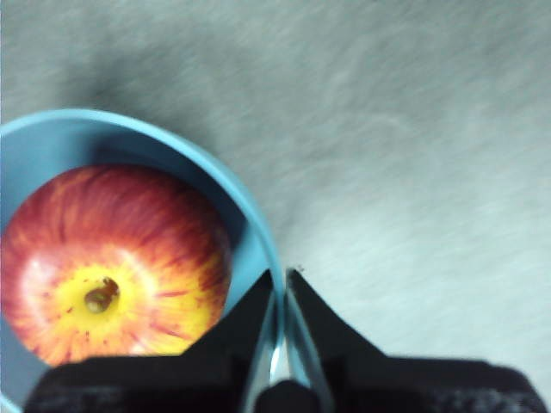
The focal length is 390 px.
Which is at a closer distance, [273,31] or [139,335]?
[139,335]

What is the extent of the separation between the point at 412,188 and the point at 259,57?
8.4 centimetres

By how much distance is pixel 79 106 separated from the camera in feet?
0.582

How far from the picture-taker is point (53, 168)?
0.138 meters

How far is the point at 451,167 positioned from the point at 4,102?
8.03 inches

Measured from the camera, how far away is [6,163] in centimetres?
12.7

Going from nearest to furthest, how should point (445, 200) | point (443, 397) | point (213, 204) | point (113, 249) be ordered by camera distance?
point (443, 397), point (113, 249), point (213, 204), point (445, 200)

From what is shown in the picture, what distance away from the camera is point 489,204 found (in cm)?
16.0

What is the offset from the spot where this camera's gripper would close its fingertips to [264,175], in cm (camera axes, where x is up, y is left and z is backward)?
(3.9, 0.8, -3.8)

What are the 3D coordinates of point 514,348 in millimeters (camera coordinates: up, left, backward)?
(-64, -103, -173)

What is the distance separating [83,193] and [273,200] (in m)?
0.080

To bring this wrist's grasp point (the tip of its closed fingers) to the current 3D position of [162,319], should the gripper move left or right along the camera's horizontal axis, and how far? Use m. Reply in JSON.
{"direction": "left", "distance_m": 0.034}

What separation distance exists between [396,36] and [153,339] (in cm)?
13.7

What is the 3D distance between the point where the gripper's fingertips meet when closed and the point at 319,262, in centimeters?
4.7

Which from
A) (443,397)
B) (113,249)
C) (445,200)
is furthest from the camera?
(445,200)

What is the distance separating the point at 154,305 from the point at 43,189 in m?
0.049

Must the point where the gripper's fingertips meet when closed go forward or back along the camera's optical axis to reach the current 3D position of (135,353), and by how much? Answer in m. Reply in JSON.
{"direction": "back", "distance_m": 0.021}

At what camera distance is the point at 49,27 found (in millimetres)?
171

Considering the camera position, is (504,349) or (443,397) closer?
(443,397)

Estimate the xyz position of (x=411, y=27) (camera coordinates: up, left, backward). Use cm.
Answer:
(6.8, -4.9, -14.9)

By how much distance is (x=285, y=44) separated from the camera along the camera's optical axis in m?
0.157

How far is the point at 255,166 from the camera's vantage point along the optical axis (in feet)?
0.562

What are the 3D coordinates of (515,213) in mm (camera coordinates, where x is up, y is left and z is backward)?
(-4, -95, -159)

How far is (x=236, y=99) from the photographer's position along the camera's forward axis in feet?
0.543

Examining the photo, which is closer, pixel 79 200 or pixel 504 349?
pixel 79 200

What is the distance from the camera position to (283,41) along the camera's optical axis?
0.157 m

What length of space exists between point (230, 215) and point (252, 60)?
66 mm
